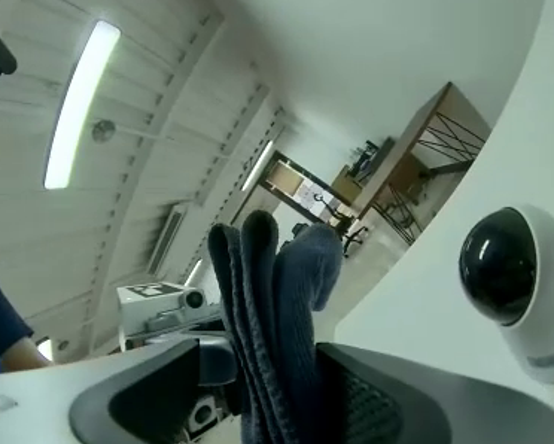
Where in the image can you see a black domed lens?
(526, 285)

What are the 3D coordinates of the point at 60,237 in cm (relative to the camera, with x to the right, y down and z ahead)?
(-224.4, 13.5, 175.2)

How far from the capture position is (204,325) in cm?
17.6

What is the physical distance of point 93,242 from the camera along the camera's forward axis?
2.24 metres

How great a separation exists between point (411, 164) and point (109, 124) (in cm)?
306.2

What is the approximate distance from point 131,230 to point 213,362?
337.8 cm

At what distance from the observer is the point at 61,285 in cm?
201.7

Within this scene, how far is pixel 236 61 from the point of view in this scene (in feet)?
8.36

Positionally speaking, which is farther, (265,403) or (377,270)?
(377,270)

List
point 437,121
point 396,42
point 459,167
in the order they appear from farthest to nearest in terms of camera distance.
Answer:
point 459,167 → point 437,121 → point 396,42

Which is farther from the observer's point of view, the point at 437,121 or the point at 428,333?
the point at 437,121

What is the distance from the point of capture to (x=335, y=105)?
258.4 cm

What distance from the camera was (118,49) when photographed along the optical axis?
4.190 feet

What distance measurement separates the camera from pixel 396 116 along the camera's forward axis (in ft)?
6.15

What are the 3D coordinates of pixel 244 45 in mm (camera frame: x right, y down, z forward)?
(-351, -2126, 2317)

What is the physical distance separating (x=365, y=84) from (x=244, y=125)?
2342 mm

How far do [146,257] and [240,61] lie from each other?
3.48m

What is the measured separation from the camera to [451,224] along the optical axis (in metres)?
0.32
